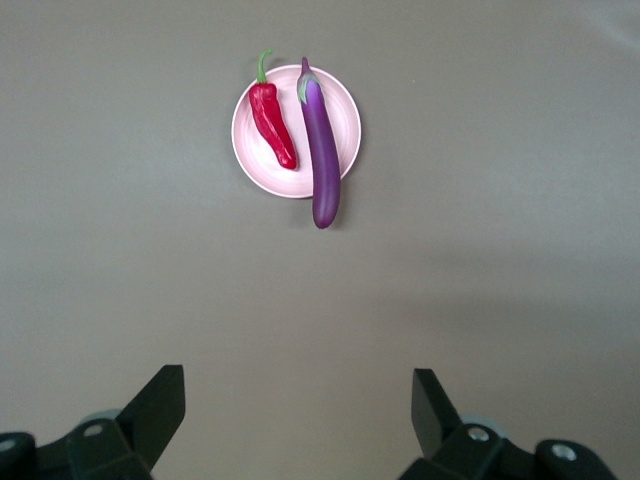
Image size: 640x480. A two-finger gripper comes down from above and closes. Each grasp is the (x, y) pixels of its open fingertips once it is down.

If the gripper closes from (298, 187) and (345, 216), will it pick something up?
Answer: No

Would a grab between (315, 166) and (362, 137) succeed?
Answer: No

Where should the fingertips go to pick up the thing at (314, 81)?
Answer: [[268, 157], [299, 143]]

